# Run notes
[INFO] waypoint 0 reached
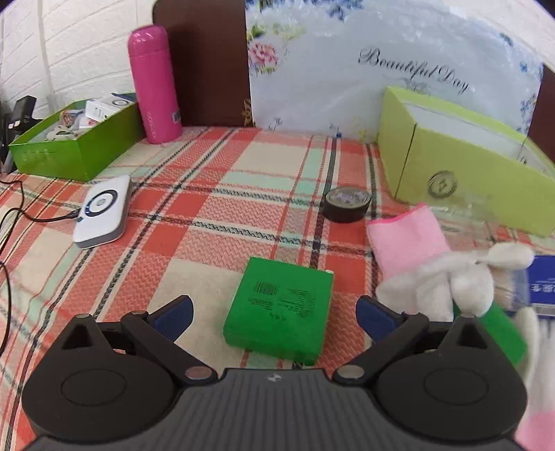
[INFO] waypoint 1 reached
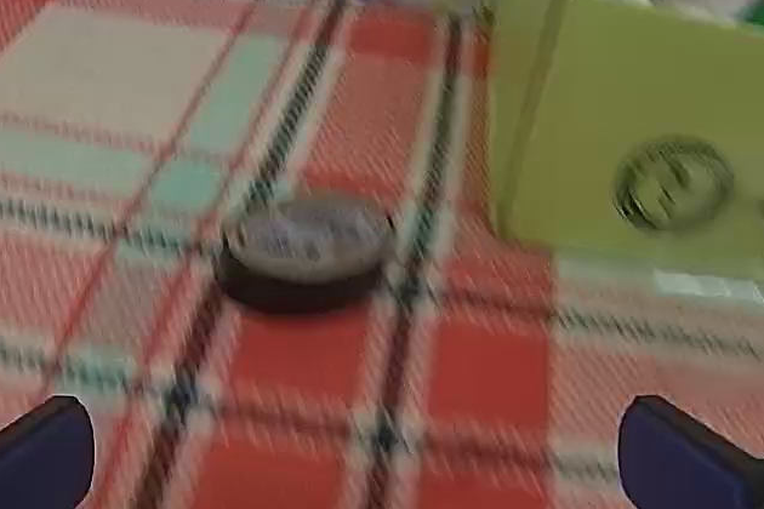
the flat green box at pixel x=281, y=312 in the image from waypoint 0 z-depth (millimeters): 153
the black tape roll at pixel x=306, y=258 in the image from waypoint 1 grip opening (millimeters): 46
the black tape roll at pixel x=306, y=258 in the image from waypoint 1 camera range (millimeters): 231
